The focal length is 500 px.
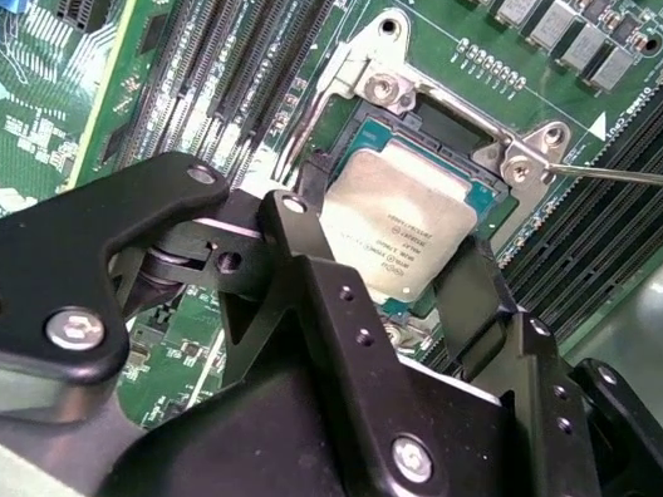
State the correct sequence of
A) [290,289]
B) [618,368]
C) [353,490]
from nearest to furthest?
[353,490], [290,289], [618,368]

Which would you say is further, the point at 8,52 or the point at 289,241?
the point at 8,52

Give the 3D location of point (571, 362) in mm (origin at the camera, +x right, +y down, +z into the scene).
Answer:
(88, 41, 177)

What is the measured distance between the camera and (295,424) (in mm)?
68

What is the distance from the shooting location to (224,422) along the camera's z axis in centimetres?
6.3

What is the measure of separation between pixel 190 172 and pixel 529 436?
0.083 m

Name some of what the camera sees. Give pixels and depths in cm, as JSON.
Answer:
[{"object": "cpu", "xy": [396, 212], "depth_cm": 14.4}]

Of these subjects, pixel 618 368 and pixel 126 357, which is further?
pixel 618 368

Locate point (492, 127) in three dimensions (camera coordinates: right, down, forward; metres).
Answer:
(0.044, -0.033, 0.134)

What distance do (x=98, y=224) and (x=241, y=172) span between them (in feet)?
0.221

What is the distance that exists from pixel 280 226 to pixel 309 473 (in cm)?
5.4

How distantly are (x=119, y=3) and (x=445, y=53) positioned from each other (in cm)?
8.2

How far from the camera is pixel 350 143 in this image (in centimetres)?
13.7

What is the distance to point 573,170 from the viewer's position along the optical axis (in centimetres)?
13.0

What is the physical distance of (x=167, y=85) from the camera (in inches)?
5.24

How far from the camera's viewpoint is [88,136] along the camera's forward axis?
0.355 ft

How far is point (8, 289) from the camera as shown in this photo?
0.064m

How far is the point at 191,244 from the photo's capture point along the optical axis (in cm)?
10.2
